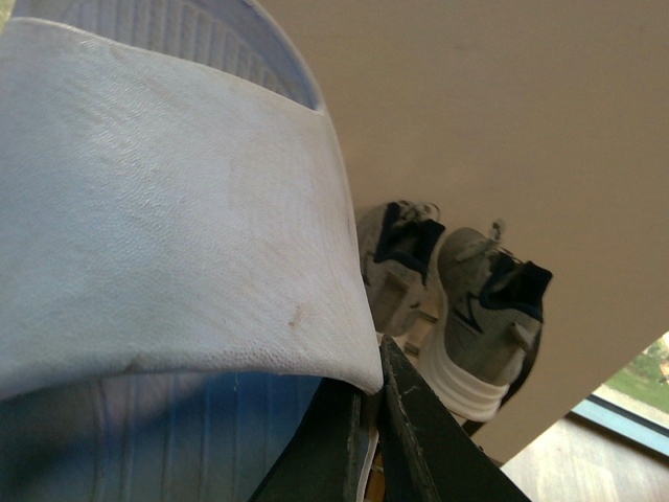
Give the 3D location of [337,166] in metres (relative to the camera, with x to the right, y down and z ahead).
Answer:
(0.001, -0.022, 0.105)

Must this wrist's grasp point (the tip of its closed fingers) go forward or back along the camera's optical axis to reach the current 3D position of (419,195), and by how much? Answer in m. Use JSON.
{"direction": "forward", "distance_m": 0.333}

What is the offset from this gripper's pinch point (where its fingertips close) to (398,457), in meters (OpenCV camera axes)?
(0.003, 0.012, -0.029)

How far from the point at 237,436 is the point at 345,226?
61 millimetres

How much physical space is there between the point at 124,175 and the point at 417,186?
390mm

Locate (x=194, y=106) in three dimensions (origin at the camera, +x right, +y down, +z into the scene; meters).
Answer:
(-0.026, -0.028, 0.077)

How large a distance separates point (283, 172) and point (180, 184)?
0.023 metres

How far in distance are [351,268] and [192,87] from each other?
0.047 metres

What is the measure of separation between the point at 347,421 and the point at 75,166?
59 millimetres

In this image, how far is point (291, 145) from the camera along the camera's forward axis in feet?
0.299

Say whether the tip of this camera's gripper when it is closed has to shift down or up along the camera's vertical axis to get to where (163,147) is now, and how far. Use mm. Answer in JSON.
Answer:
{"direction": "up", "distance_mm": 41}

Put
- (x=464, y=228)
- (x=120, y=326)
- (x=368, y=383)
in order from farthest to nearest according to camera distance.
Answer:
(x=464, y=228)
(x=368, y=383)
(x=120, y=326)

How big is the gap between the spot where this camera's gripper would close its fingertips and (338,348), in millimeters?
30

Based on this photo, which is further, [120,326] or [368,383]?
[368,383]

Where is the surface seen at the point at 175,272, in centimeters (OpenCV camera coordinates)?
(-2.3, 0.2, 6.1)

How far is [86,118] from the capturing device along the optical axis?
0.068 metres

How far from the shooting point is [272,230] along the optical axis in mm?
74

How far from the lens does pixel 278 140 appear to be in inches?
3.49

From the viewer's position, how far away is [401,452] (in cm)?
7.0

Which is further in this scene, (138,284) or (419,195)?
(419,195)

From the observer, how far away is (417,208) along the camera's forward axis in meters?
0.433

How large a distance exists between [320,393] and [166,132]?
53 mm

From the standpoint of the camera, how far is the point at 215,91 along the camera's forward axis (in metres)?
0.082

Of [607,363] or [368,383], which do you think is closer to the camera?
[368,383]

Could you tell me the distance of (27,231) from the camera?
6.0cm

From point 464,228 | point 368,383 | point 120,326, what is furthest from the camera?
point 464,228

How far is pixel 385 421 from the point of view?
3.12 inches
